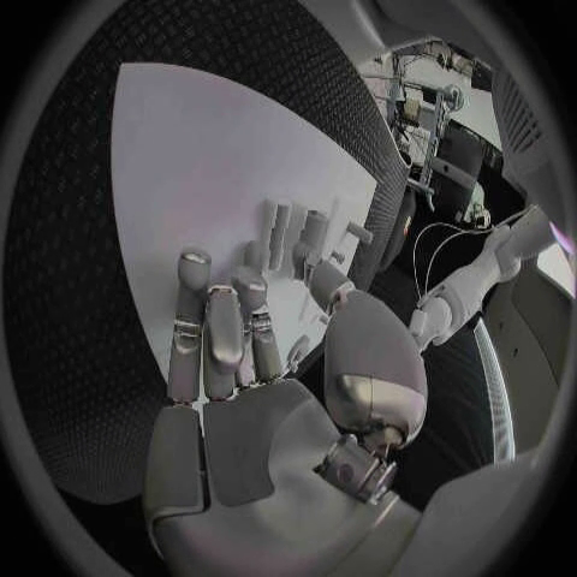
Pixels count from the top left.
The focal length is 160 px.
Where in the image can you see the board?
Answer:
(x=206, y=158)
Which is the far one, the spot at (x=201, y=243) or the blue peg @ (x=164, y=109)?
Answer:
No blue peg in this image.
